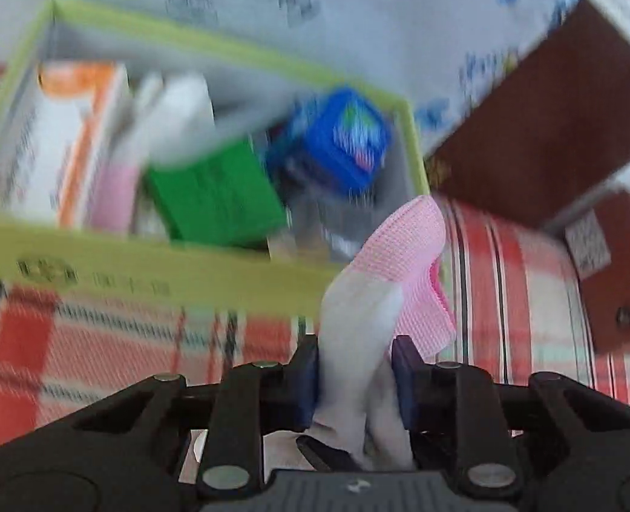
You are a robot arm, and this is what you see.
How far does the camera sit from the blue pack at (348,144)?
Approximately 27.8 centimeters.

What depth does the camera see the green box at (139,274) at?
Roughly 22.5 centimeters.

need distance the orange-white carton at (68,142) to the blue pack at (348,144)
Close to 16.9 centimeters.

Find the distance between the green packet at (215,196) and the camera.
The camera is 23.9 centimeters from the green packet at (215,196).

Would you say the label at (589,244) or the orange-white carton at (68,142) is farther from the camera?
The farther one is the label.

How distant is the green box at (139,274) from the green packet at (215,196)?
About 5.9 centimeters apart.

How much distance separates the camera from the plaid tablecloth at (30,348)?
Around 22.4 centimeters.

